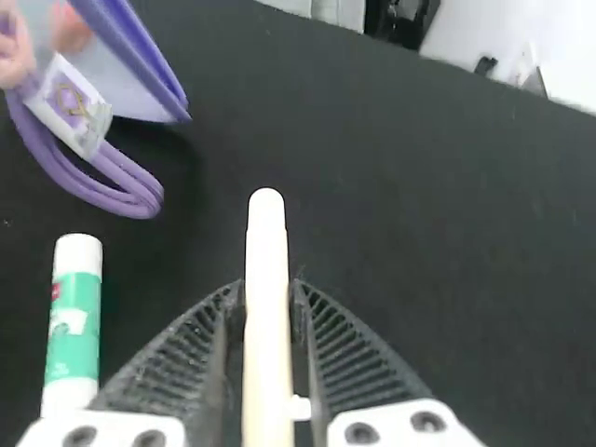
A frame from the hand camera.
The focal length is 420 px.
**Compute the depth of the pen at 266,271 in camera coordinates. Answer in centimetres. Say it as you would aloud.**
Thirteen centimetres

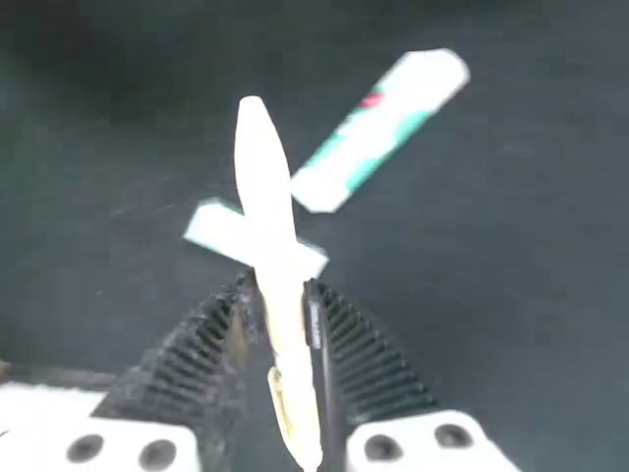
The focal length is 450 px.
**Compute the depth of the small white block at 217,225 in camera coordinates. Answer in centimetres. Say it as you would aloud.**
Twenty-two centimetres

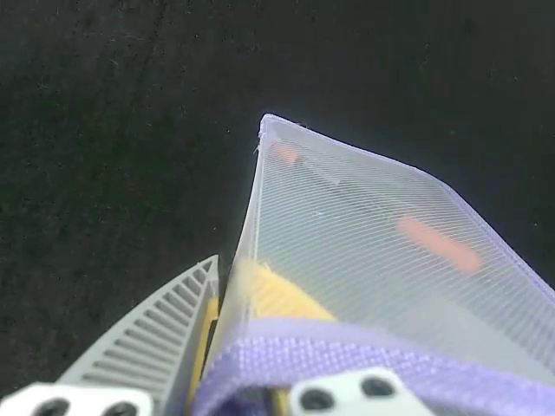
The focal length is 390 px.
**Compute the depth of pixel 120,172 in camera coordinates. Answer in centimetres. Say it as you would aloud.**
Twenty-five centimetres

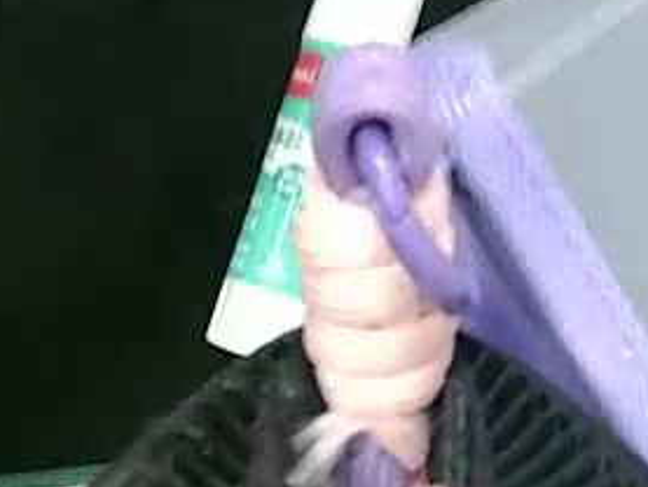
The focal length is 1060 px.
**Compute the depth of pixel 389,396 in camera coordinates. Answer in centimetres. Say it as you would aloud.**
Twelve centimetres

